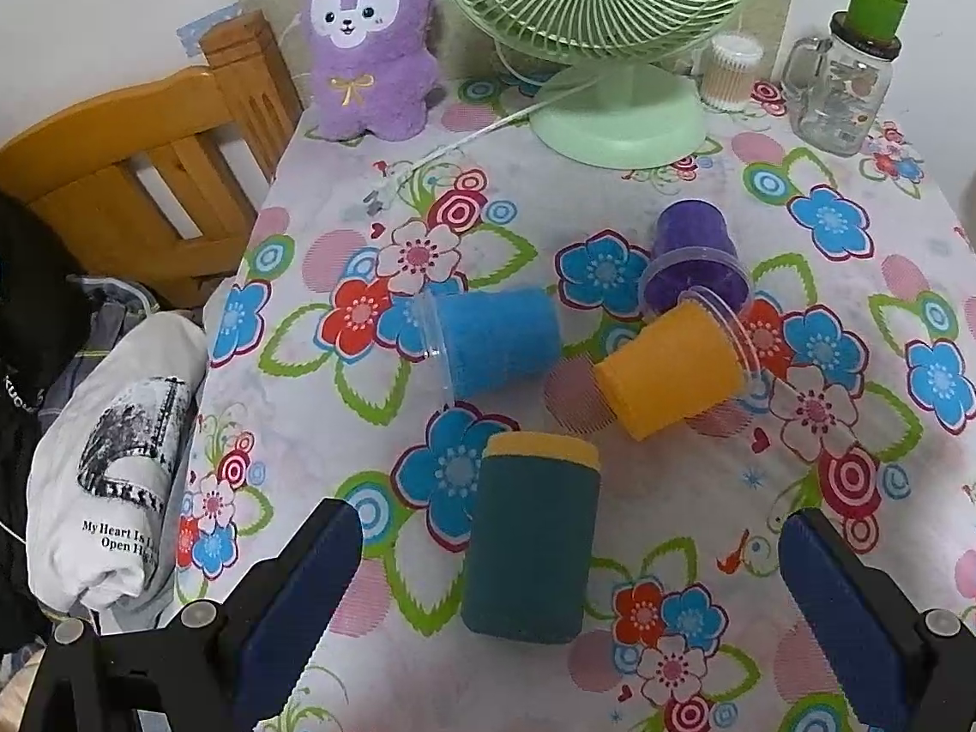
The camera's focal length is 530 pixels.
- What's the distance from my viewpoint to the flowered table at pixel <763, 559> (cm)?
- 29.5 cm
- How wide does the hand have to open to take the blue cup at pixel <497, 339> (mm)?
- 83 mm
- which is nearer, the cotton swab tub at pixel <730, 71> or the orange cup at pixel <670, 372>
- The orange cup
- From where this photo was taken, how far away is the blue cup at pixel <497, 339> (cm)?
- 30.8 cm
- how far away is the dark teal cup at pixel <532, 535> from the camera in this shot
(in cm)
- 25.7 cm
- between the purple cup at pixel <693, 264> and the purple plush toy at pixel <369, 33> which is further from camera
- The purple plush toy
